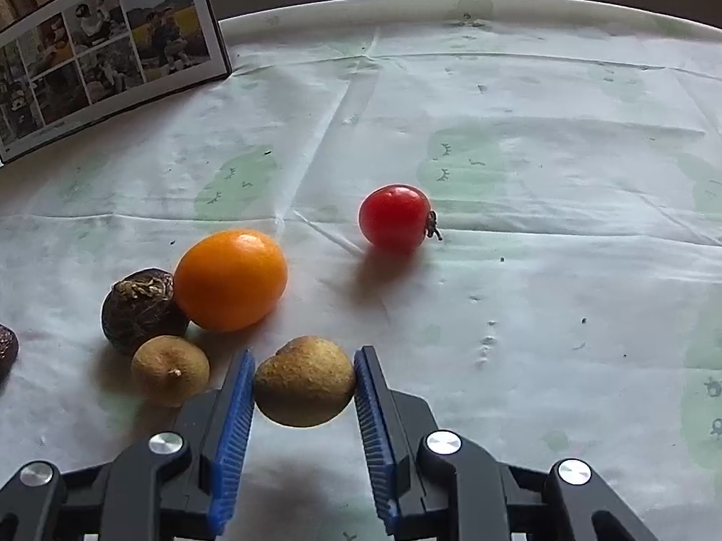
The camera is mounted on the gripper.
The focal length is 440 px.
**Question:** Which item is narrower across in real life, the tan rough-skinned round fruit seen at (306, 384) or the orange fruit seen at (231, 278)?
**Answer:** tan rough-skinned round fruit

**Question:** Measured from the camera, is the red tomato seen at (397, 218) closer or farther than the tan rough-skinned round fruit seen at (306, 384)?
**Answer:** farther

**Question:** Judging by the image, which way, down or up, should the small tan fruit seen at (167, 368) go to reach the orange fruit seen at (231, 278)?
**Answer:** up

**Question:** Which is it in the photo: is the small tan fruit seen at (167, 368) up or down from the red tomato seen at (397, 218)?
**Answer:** down

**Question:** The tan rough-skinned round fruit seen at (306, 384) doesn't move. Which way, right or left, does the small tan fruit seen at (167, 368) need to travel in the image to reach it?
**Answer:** right

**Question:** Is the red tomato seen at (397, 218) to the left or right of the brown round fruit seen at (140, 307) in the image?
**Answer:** right

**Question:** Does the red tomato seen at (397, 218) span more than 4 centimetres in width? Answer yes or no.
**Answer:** no

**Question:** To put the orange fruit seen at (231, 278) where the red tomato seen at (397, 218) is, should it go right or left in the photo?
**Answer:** right

